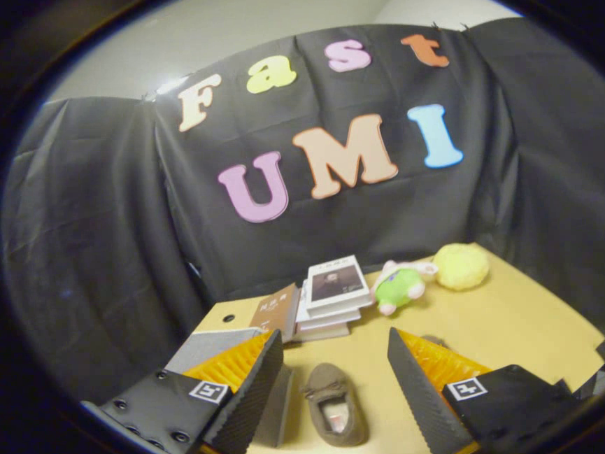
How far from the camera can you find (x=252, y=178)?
1019 mm

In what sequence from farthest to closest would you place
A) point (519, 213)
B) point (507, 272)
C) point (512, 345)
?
point (519, 213)
point (507, 272)
point (512, 345)

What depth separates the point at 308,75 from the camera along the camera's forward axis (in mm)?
854

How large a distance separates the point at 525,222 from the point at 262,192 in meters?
1.195

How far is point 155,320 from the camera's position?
2.473 ft

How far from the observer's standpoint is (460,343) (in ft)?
1.124

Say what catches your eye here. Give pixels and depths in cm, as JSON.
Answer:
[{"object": "green plush toy", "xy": [400, 287], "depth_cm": 52.3}, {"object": "brown shoe", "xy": [336, 402], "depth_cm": 28.4}, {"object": "yellow fluffy ball", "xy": [461, 265], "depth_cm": 51.4}, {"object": "books", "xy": [331, 295], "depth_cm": 56.8}, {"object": "tabletop", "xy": [517, 326], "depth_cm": 29.1}, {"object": "grey box", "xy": [206, 346], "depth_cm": 40.0}]

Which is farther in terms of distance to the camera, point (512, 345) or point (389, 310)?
point (389, 310)

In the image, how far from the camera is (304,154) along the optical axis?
0.941m

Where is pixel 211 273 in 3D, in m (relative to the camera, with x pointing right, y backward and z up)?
(-0.482, -1.113, -0.262)

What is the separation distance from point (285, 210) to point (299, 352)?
681 mm

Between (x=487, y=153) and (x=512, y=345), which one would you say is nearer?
(x=512, y=345)

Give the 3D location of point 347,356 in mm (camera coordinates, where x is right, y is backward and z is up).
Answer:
(94, -446, -344)

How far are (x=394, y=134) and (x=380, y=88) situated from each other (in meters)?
0.267

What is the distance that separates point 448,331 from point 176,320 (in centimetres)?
108.7

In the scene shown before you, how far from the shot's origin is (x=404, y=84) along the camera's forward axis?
0.747 metres

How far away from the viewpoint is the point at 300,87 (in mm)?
877

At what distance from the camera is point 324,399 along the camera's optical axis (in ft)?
0.911
